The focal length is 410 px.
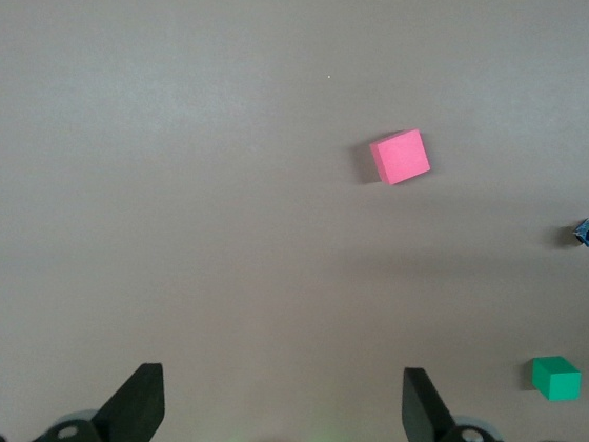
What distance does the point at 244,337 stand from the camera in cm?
67.1

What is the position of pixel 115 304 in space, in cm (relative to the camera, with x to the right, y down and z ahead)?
(-29.1, 13.6, 66.5)

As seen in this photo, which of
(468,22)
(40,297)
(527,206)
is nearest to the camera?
(468,22)

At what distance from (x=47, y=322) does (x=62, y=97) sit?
35.9 centimetres

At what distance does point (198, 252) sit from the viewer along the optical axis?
0.65 metres

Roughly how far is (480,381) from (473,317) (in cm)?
12.1

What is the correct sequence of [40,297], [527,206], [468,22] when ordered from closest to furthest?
[468,22], [527,206], [40,297]

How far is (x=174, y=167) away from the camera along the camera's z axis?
0.62m

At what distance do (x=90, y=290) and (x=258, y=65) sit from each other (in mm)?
439

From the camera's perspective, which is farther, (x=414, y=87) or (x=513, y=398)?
(x=513, y=398)

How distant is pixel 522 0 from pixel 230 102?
0.44 metres

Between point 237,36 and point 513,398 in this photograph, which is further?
point 513,398

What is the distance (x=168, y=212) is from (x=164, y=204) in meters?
0.01

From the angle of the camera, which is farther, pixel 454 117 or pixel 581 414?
pixel 581 414

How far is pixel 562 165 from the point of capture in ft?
2.00

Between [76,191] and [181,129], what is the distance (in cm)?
18.8

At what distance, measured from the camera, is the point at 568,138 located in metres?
0.60

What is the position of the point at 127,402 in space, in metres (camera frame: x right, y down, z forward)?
(-0.051, 0.055, 0.123)

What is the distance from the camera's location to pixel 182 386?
2.265 feet

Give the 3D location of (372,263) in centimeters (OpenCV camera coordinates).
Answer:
(12.5, 6.8, 64.4)

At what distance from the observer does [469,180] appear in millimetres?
617

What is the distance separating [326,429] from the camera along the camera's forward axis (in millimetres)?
701

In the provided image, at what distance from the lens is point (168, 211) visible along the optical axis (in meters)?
0.63
